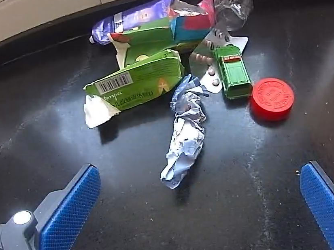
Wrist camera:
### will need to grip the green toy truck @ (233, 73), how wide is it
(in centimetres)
Around 3.3 centimetres across.

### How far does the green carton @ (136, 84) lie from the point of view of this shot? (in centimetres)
Its depth is about 27.7 centimetres.

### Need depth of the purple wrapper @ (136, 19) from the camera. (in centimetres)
35.3 centimetres or so.

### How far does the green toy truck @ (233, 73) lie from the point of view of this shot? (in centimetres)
28.6 centimetres.

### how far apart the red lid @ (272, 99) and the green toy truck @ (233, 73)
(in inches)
approx 2.1 inches

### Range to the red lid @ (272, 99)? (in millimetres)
The red lid @ (272, 99) sits about 270 millimetres away.

